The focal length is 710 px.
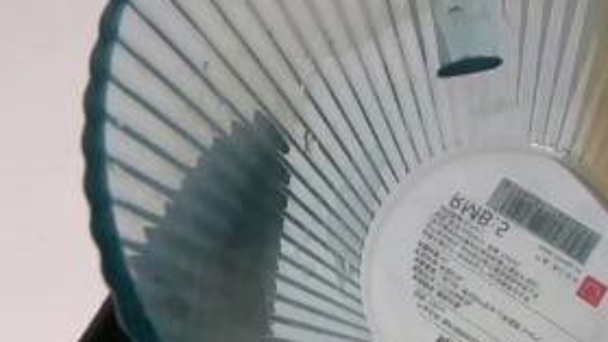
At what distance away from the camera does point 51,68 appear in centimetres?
36.2

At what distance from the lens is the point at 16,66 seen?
0.368m

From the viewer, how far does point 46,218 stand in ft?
1.207

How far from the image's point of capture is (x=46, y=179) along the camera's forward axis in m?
0.366
